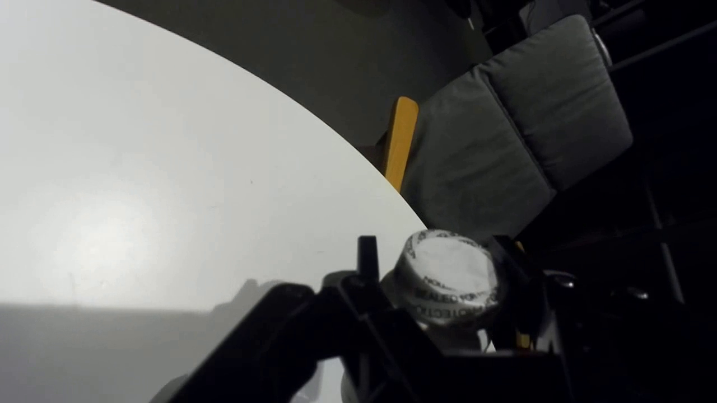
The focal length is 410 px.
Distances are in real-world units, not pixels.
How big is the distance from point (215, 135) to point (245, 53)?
1.220 meters

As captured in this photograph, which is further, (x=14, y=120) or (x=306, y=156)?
(x=306, y=156)

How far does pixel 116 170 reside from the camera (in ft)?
0.828

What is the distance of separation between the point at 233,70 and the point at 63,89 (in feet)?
0.449

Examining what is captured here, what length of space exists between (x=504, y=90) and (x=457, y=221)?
1.269 ft

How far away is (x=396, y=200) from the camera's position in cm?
50.4

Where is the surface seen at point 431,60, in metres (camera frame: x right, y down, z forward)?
(0.448, -0.945, 2.679)

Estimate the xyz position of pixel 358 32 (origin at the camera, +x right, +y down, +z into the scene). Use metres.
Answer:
(-0.020, -0.865, 2.060)

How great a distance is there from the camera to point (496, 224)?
1.201 meters

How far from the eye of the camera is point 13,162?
0.213m

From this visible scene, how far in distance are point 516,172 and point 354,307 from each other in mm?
1101

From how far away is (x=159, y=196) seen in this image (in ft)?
0.882

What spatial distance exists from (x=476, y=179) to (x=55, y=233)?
1045mm

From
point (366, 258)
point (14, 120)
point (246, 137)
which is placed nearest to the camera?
point (366, 258)

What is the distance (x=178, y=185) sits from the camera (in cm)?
28.2

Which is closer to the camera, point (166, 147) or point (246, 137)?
point (166, 147)

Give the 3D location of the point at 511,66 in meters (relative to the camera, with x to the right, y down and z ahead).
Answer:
(0.369, -0.343, 1.018)

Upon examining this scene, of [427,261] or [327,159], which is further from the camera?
[327,159]

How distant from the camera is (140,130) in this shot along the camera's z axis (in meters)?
0.271

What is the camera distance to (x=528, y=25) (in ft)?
7.525

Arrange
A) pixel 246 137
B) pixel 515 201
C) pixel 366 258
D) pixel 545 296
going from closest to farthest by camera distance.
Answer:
1. pixel 545 296
2. pixel 366 258
3. pixel 246 137
4. pixel 515 201

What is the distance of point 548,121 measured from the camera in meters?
1.070

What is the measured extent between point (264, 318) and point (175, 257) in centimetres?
18.6
